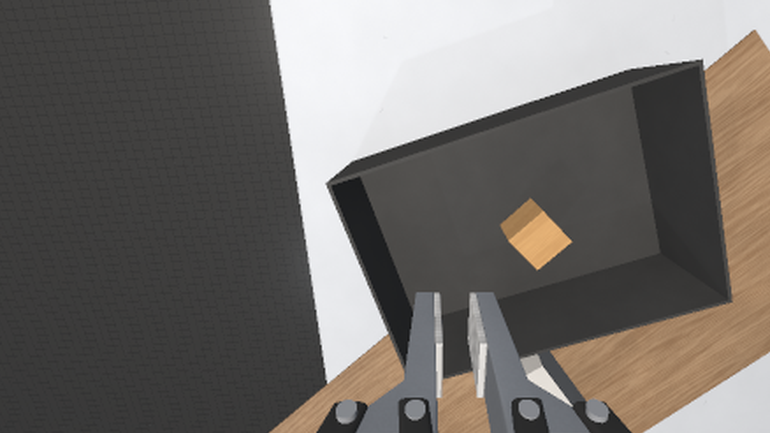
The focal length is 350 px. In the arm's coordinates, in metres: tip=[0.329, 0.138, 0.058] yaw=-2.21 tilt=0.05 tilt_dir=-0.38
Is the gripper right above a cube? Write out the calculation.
Cube: pixel (535, 234)
Spot straight below the gripper: (443, 206)
Offset right in the image ~ 0.059 m
Offset up in the image ~ -0.009 m
Image right, in the arm's axes = (cos(yaw), sin(yaw)) = (cos(-2.21), sin(-2.21)) = (-0.597, -0.803)
Image up, in the arm's axes = (-sin(yaw), cos(yaw)) = (0.803, -0.597)
Move = offset right * image right + offset up * image up = 0.059 * (-0.597, -0.803) + (-0.009) * (0.803, -0.597) = (-0.042, -0.042) m
New position = tip + move = (0.329, 0.138) + (-0.042, -0.042) = (0.287, 0.096) m
Length of the move = sqrt((-0.042)**2 + (-0.042)**2) = 0.059 m
Lined up (within 0.02 m)? 0.059 >= 0.02, so no
